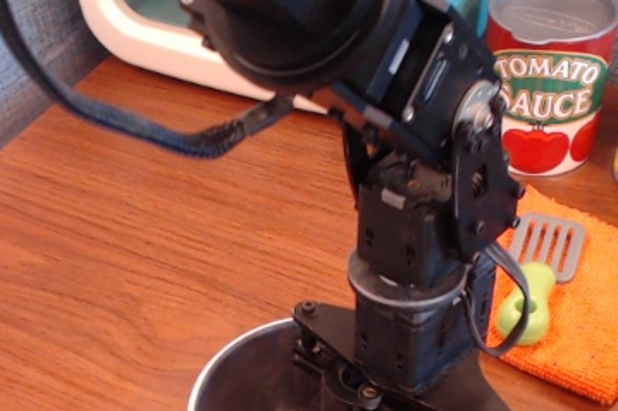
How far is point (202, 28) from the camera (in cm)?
26.0
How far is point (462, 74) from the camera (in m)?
0.284
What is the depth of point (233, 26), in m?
0.235
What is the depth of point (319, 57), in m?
0.231
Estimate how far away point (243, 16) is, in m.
0.232
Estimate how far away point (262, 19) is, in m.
0.227
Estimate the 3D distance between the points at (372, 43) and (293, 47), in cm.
1.7
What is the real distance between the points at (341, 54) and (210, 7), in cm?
4.3
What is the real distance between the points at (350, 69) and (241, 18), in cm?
2.7
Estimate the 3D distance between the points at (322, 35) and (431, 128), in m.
0.066
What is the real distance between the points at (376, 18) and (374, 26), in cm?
0.2
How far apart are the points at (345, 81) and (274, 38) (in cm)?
2.9
